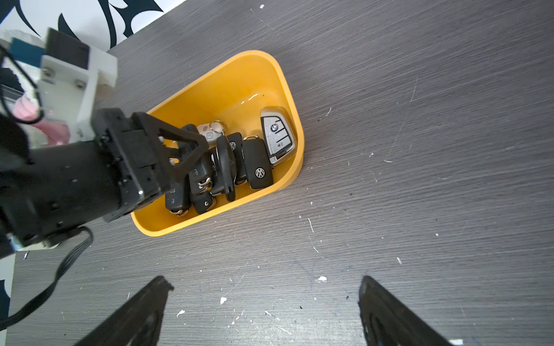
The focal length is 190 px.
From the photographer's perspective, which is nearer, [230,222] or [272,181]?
[272,181]

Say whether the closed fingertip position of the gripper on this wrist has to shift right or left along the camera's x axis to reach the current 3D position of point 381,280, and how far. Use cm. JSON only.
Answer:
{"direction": "right", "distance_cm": 11.7}

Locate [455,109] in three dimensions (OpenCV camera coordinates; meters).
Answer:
(0.193, -0.062, 0.200)

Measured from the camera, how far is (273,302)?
0.241 m

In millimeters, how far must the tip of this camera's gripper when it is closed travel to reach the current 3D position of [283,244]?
155

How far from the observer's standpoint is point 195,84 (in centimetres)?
24.8

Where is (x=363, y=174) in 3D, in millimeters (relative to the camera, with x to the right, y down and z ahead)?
(109, 1, 223)

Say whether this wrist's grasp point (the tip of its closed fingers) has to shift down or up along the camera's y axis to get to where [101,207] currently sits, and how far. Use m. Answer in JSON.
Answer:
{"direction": "up", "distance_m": 0.029}

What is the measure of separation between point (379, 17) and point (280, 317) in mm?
368

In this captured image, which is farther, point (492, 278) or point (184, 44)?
point (184, 44)

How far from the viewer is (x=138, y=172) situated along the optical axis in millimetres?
135

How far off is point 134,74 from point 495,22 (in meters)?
0.590

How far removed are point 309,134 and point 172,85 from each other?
11.47 inches

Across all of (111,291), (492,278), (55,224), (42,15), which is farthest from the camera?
(42,15)

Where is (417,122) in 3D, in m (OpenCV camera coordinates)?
(0.162, -0.052, 0.210)

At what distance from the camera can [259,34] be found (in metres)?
0.314

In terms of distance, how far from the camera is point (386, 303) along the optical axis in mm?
74

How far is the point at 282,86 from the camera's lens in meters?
0.222

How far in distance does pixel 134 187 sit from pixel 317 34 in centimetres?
28.6

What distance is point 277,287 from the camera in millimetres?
241

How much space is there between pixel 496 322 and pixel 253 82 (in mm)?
330

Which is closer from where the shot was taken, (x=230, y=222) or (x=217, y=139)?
(x=217, y=139)

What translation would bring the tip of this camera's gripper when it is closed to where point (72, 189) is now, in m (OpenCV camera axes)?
(-0.126, -0.041, 0.028)

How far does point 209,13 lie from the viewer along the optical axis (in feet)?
1.213

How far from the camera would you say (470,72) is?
199 mm

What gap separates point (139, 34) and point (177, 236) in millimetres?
452

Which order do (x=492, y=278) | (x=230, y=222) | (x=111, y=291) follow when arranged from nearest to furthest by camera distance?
(x=492, y=278), (x=230, y=222), (x=111, y=291)
